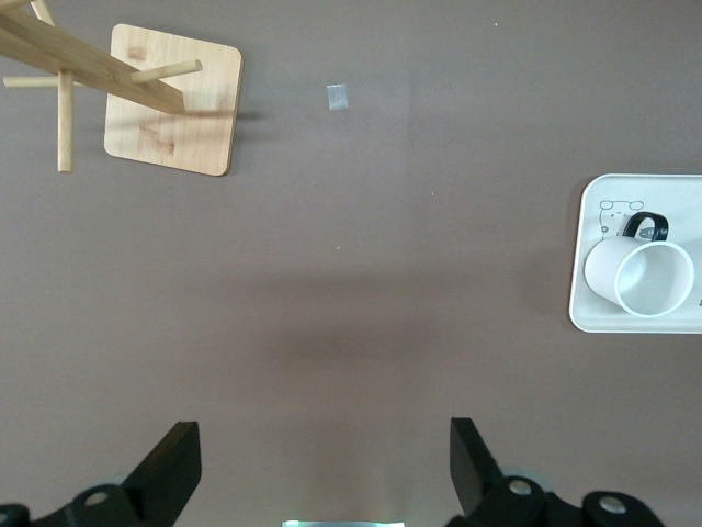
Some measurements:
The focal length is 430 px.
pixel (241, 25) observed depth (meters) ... 0.523
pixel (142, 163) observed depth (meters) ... 0.556
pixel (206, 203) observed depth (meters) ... 0.568
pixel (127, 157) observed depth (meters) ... 0.549
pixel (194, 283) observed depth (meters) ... 0.590
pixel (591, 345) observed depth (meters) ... 0.609
